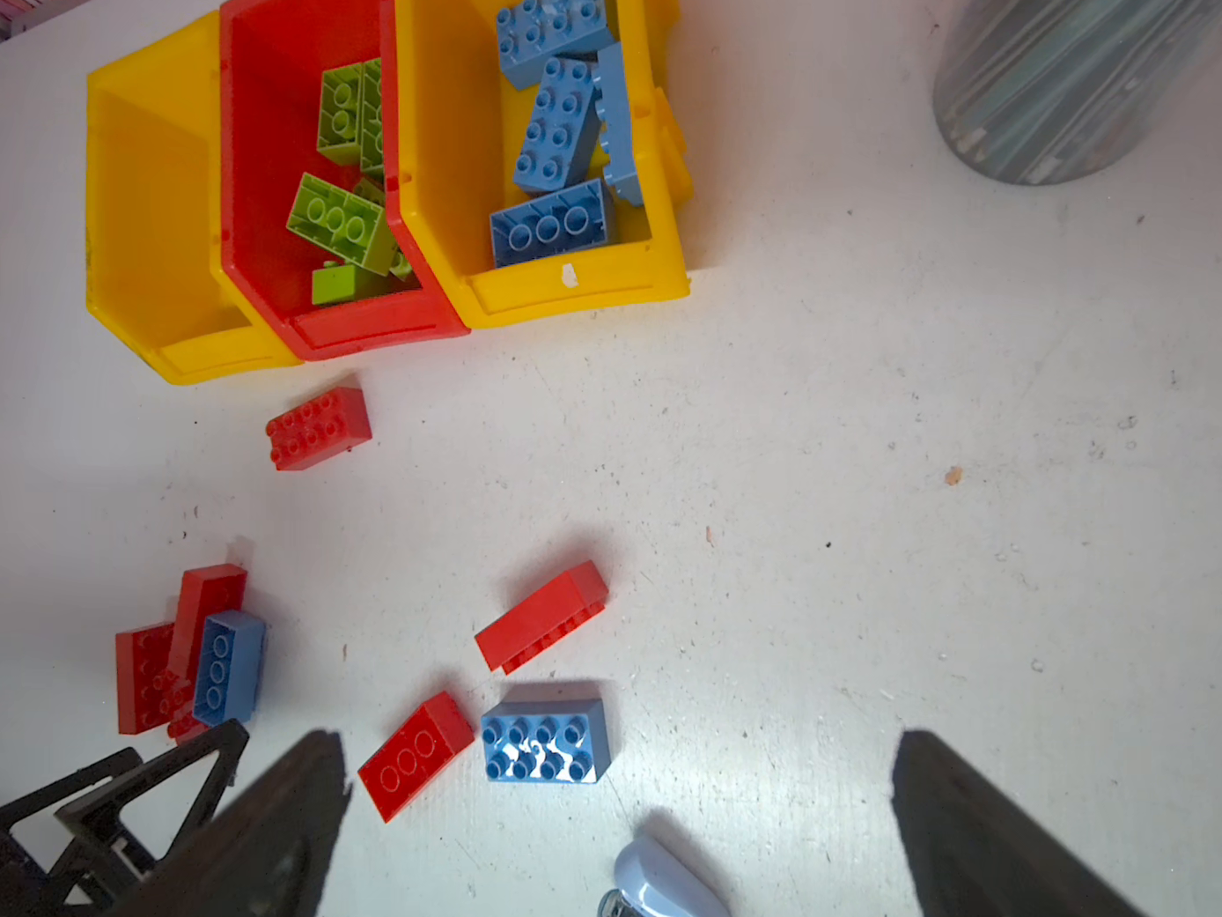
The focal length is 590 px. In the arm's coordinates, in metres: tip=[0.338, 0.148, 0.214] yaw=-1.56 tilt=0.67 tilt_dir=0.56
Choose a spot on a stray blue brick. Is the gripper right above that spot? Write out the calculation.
Stray blue brick: at (541, 739)
Where the gripper would land: (768, 577)
Offset right in the image ~ -0.111 m
Offset up in the image ~ -0.078 m
Image right, in the arm's axes = (cos(yaw), sin(yaw)) = (cos(-1.56), sin(-1.56)) = (0.011, -1.000)
Image up, in the arm's axes = (-sin(yaw), cos(yaw)) = (1.000, 0.011)
Move = offset right * image right + offset up * image up = -0.111 * (0.011, -1.000) + (-0.078) * (1.000, 0.011) = (-0.079, 0.110) m
Target = tip + move = (0.338, 0.148) + (-0.079, 0.110) = (0.259, 0.258) m
Distance to move = sqrt((-0.079)**2 + 0.110**2) = 0.135 m
Lined up (within 0.02 m)? 0.135 >= 0.02, so no
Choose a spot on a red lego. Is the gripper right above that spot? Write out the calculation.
Red lego: at (436, 735)
Where the gripper would land: (768, 577)
Offset right in the image ~ -0.177 m
Offset up in the image ~ -0.086 m
Image right, in the arm's axes = (cos(yaw), sin(yaw)) = (cos(-1.56), sin(-1.56)) = (0.011, -1.000)
Image up, in the arm's axes = (-sin(yaw), cos(yaw)) = (1.000, 0.011)
Move = offset right * image right + offset up * image up = -0.177 * (0.011, -1.000) + (-0.086) * (1.000, 0.011) = (-0.088, 0.176) m
Target = tip + move = (0.338, 0.148) + (-0.088, 0.176) = (0.250, 0.324) m
Distance to move = sqrt((-0.088)**2 + 0.176**2) = 0.197 m
Lined up (within 0.02 m)? 0.197 >= 0.02, so no
